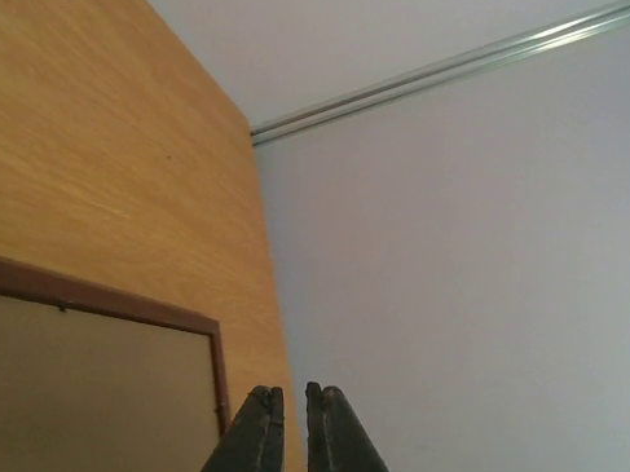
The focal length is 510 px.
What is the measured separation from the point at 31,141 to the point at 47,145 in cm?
1.4

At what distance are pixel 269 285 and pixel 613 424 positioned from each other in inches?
18.73

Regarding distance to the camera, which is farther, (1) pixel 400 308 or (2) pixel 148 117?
(1) pixel 400 308

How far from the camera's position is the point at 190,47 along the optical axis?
2.259ft

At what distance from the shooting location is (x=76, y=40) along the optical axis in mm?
431

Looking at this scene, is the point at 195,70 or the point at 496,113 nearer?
the point at 195,70

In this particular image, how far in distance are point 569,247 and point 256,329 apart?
0.44m

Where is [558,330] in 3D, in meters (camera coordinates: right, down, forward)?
(0.322, 0.126, 0.683)

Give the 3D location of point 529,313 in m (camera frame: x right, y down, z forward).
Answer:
(0.292, 0.106, 0.700)

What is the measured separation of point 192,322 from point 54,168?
0.18 metres

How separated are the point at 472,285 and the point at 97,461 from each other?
0.56 m

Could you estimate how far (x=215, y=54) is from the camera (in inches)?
28.04

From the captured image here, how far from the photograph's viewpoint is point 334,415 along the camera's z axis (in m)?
0.08

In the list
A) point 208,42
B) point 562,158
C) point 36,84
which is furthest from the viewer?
point 562,158

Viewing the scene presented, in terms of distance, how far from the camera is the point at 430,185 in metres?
0.80

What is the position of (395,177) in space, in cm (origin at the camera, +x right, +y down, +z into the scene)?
(12.8, -9.3, 81.8)

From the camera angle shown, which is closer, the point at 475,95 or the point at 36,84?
the point at 36,84

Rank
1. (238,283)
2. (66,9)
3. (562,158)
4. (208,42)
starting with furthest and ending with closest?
(562,158)
(208,42)
(238,283)
(66,9)

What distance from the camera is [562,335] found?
68.0cm

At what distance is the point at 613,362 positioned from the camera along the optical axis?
65.3 centimetres

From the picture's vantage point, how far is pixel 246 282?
2.149ft

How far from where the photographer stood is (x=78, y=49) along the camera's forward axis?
0.43 metres

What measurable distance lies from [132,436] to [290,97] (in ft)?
2.04
